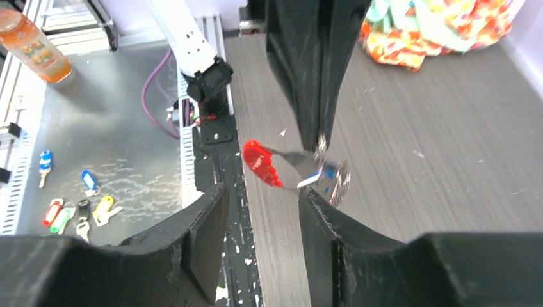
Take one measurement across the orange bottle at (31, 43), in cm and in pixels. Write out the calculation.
True span ≈ 7.9 cm
Edge pixels: (18, 59), (42, 32)
Apparent span = √((42 − 18)² + (59 − 32)²) = 36 px
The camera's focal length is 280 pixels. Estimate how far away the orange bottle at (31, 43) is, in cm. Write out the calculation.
Distance from the camera = focal length × true span / apparent span = 280 × 7.9 / 36 = 61.4 cm
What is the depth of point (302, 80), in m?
0.15
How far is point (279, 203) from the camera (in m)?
0.55
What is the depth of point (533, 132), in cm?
59.3
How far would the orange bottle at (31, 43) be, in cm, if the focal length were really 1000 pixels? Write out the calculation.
Distance from the camera = focal length × true span / apparent span = 1000 × 7.9 / 36 = 219.4 cm
